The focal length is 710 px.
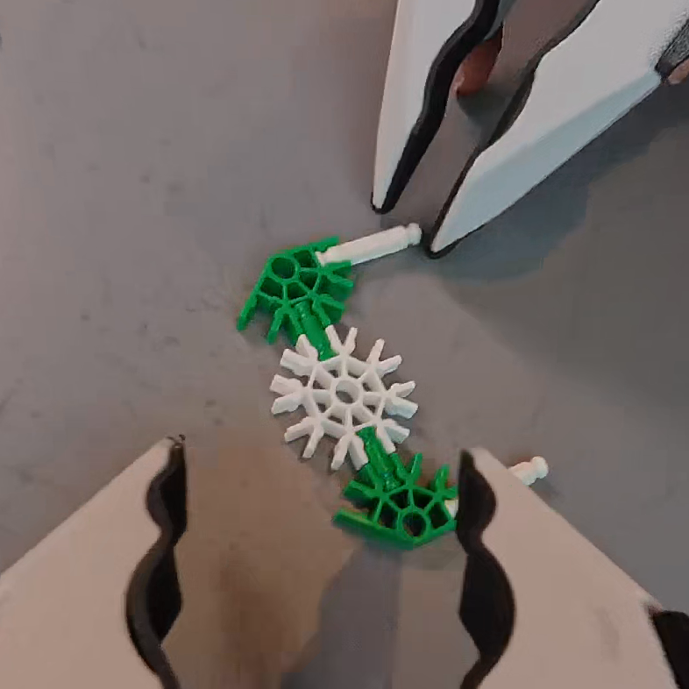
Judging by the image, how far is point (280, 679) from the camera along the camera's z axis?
14.9cm

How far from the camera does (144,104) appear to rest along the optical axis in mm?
218

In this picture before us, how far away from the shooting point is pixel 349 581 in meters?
0.165

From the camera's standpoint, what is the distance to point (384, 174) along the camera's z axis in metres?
0.211

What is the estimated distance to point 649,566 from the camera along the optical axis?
0.618 ft

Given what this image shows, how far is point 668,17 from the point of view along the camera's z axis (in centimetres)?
17.7

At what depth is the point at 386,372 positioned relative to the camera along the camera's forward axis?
194 millimetres

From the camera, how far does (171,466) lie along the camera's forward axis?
0.406 ft

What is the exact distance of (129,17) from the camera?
23.1cm
